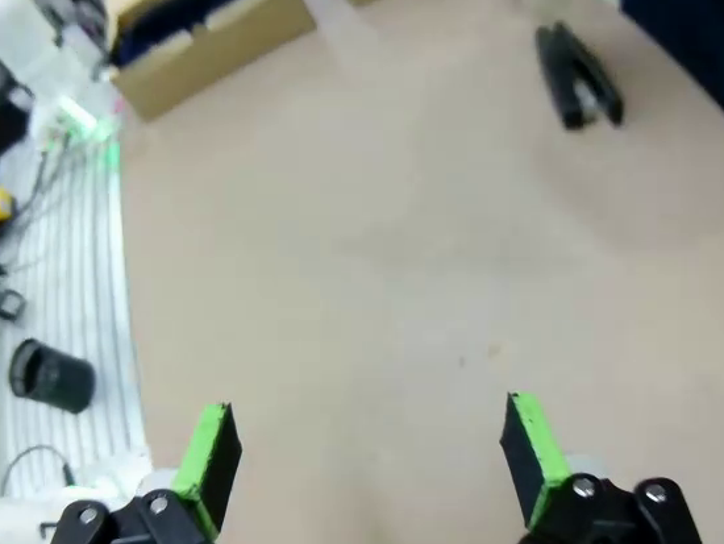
**Question:** Between pixel column 437, row 121 and pixel column 461, row 311, what's closest to the camera?
**Answer:** Looking at pixel column 437, row 121 and pixel column 461, row 311, the camera sits closer to pixel column 461, row 311.

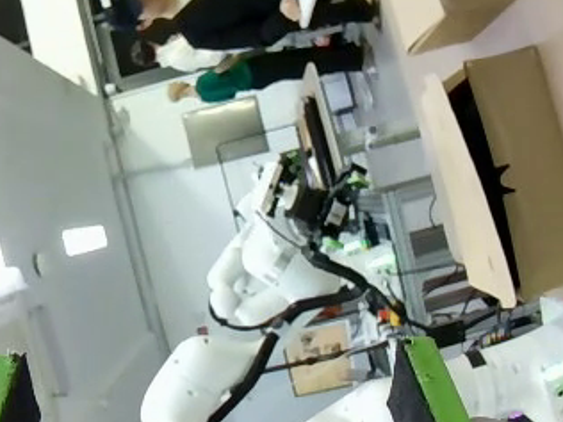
**Question:** Between pixel column 9, row 79 and pixel column 262, row 116, what's closest to the camera?
**Answer:** Looking at pixel column 9, row 79 and pixel column 262, row 116, the camera sits closer to pixel column 9, row 79.

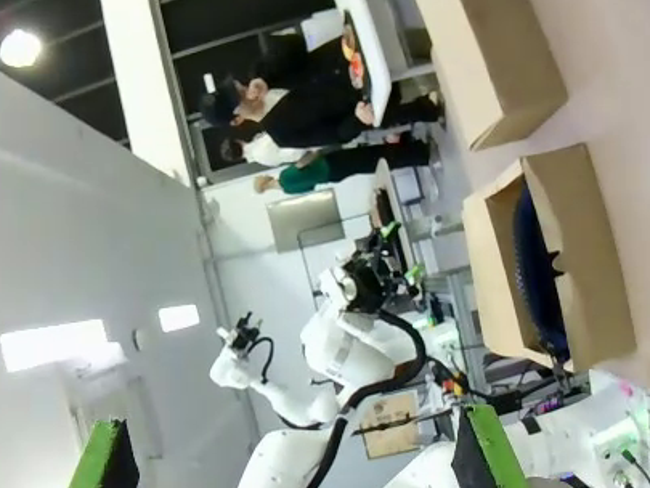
**Question:** Between pixel column 186, row 328 and pixel column 405, row 56, what's closest to the camera?
**Answer:** Looking at pixel column 186, row 328 and pixel column 405, row 56, the camera sits closer to pixel column 405, row 56.

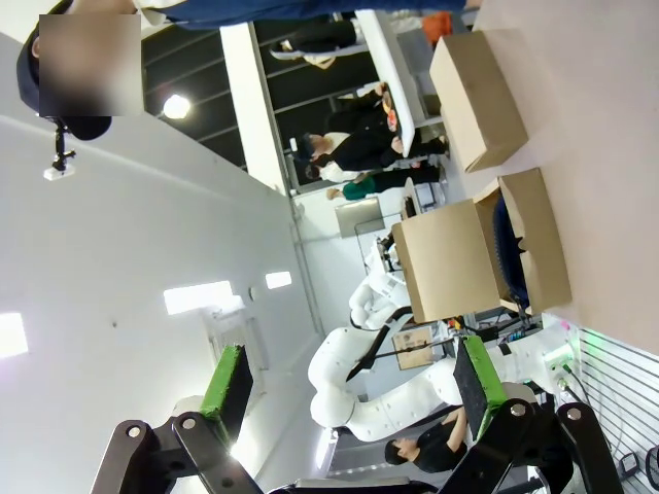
**Question:** Between pixel column 441, row 391 and pixel column 87, row 274, what's closest to the camera?
**Answer:** Looking at pixel column 441, row 391 and pixel column 87, row 274, the camera sits closer to pixel column 441, row 391.

